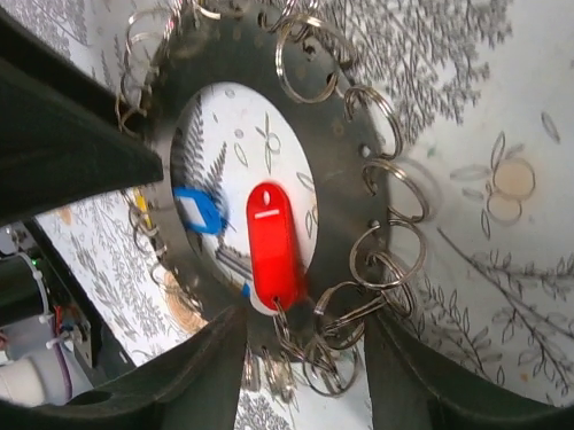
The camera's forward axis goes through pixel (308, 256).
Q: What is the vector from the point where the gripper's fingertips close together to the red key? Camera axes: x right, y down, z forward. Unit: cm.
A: -1.1, -2.5, 1.7
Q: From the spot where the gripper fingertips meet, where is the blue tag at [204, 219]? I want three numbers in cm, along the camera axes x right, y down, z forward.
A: -4.4, -3.5, 5.1
